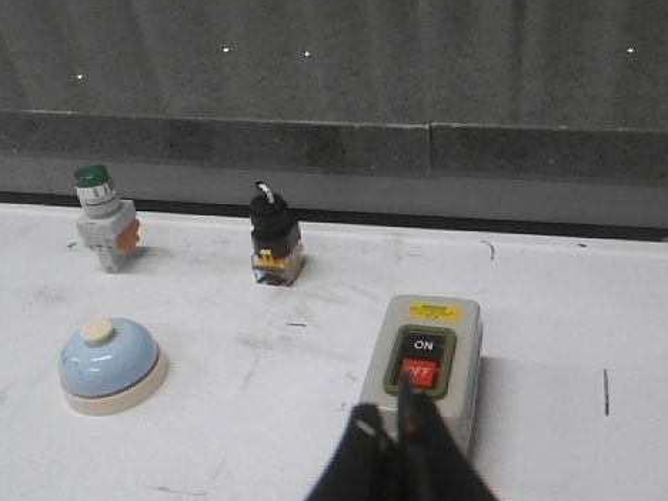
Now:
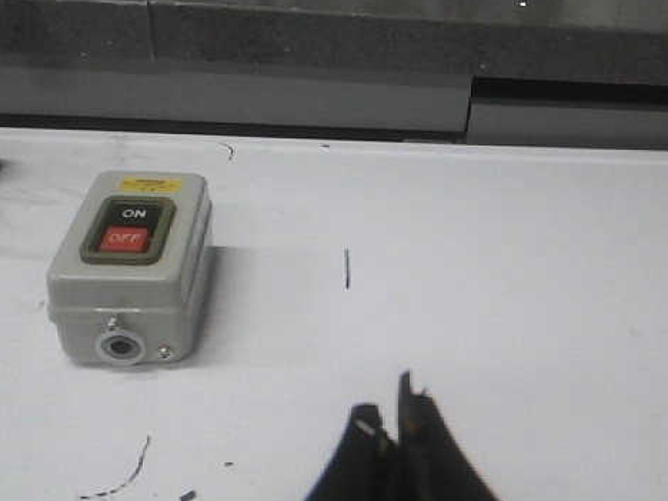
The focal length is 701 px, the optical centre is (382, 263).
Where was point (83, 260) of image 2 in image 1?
[386, 391]
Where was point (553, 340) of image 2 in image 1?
out of view
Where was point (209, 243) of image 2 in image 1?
[479, 361]
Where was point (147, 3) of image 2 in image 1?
[429, 126]
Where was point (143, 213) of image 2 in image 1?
[431, 345]
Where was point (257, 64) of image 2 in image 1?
[521, 172]
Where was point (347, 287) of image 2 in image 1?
[607, 414]
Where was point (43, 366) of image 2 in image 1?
hidden
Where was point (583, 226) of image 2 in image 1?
out of view
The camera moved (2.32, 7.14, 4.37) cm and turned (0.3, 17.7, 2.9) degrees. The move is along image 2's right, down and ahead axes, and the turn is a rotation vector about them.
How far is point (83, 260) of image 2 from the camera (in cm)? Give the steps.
In image 1: (386, 391)
Lens distortion: small
Without the rotation = (386, 391) rotated by (-0.3, -17.7, -2.9) degrees = (170, 406)
Shift in y = 406 - 260 = 146 px
Pixels from centre = 406 - 263 = 143 px
Depth = (focal length × move down - pixels from centre × move ahead) / shift = (701 × 7.14 - 143 × 4.37) / 146 = (5005.14 - 624.91) / 146 = 4380.23 / 146 = 30.0 cm
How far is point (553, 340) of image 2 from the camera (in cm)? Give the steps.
In image 1: out of view, so can't triangulate
Estimated depth ≈ 35.9 cm
